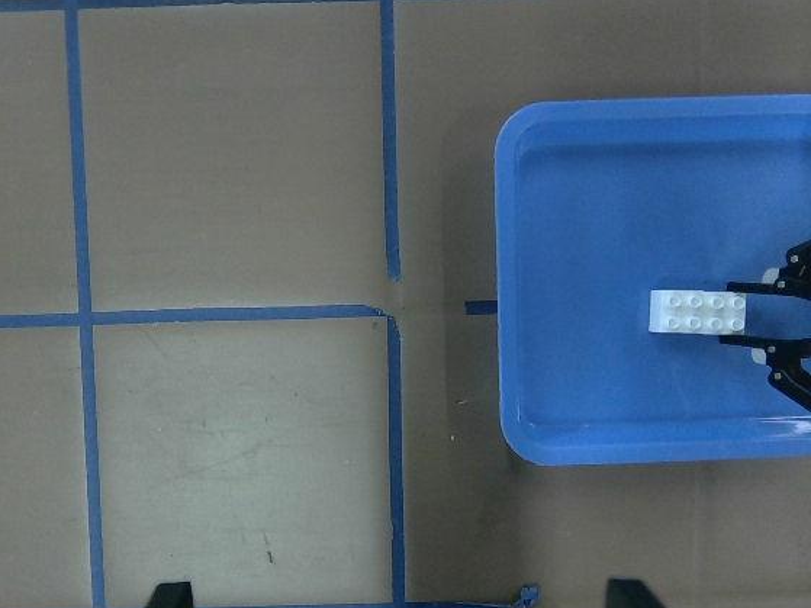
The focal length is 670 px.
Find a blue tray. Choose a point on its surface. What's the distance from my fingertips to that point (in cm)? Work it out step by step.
Where the fingertips would meet: at (402, 588), depth ≈ 16.0 cm
Blue tray: at (521, 286), depth ≈ 52.4 cm
Ahead = object depth − fingertip depth = 52.4 − 16.0 = 36.4 cm
Right of the fingertips ≈ 12.1 cm
Down from the fingertips ≈ -10.4 cm
Straight-line distance = √(ahead² + right² + down²) = √(36.4² + 12.1² + (-10.4)²) = 39.7 cm
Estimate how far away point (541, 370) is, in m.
0.528
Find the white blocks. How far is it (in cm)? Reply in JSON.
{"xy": [698, 311], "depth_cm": 50.5}
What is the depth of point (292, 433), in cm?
53.2
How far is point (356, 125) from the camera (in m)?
0.517
